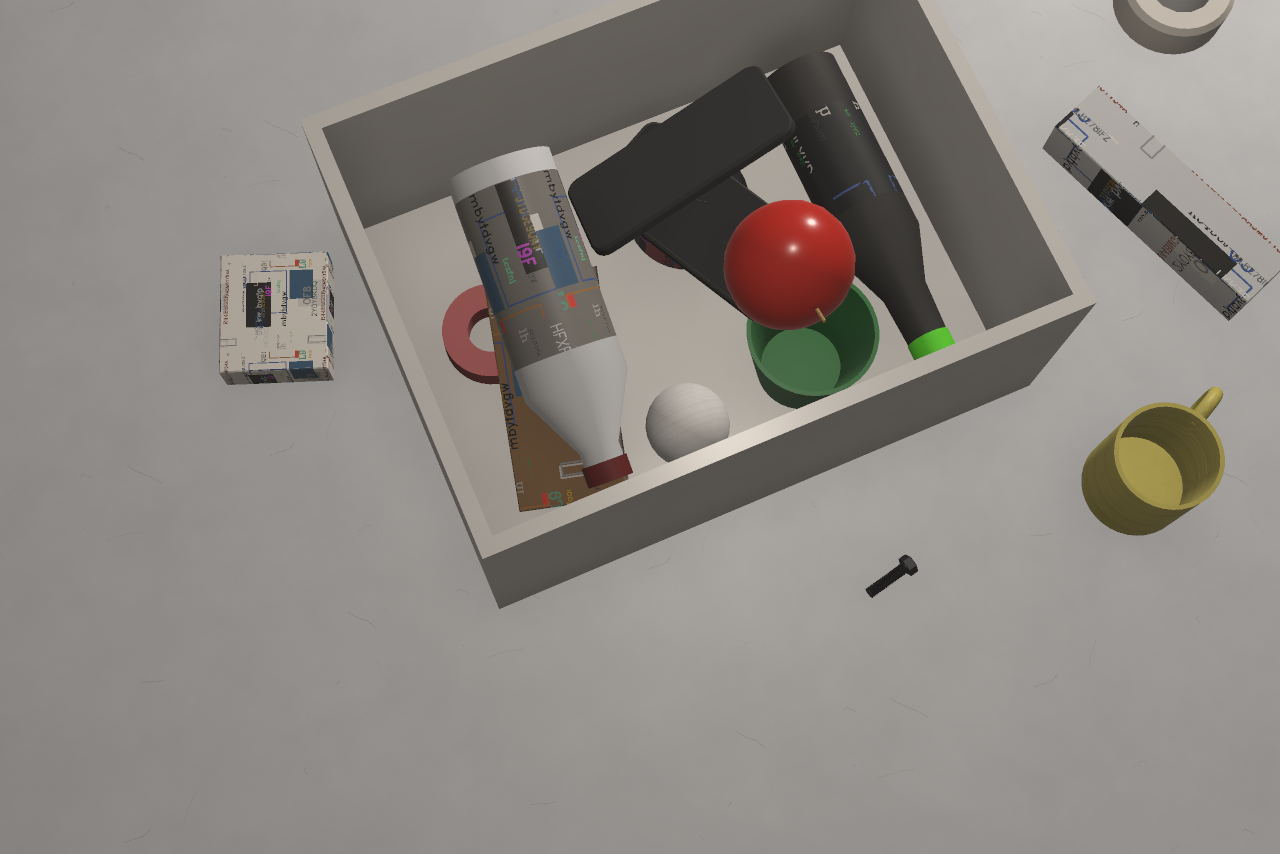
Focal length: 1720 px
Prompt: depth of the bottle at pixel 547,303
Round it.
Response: 104 cm, roughly.

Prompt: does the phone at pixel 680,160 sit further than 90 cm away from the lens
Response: Yes

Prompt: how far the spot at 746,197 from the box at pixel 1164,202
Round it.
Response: 30 cm

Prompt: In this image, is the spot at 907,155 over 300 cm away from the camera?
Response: No

